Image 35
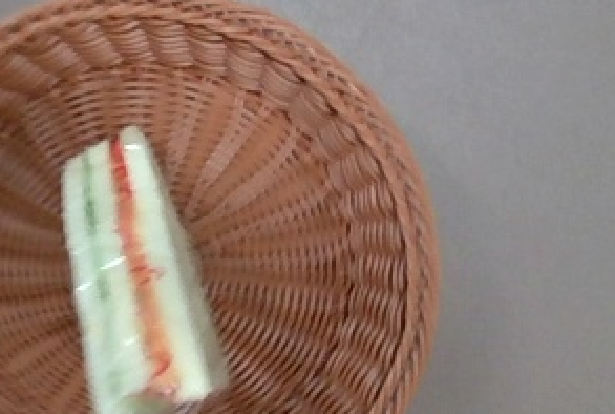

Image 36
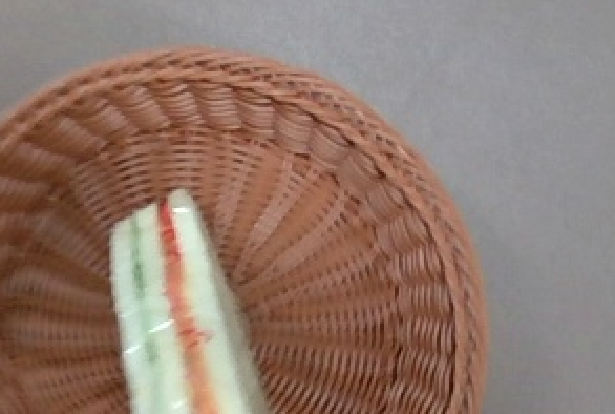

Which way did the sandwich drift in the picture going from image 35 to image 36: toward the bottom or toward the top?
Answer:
Toward the bottom
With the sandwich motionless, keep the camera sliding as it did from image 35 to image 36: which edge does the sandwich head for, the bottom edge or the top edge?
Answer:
The bottom edge
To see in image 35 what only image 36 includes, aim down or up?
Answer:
Up
